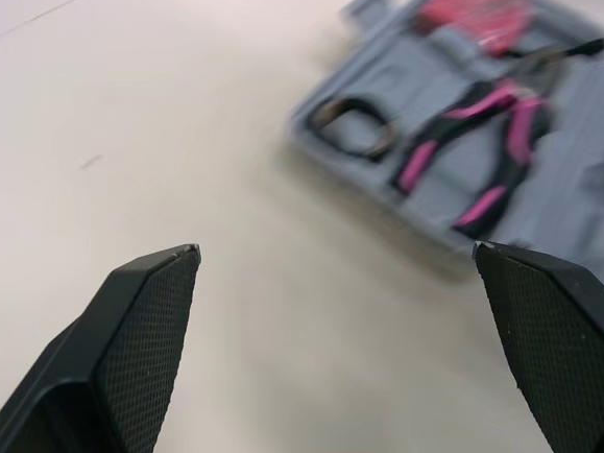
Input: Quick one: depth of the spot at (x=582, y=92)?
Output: 248 millimeters.
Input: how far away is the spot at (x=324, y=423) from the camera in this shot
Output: 162 millimeters.
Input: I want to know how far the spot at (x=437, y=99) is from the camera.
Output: 239 millimeters.
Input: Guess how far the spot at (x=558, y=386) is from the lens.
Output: 69 millimeters.
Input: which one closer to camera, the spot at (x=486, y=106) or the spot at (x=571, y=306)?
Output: The spot at (x=571, y=306).
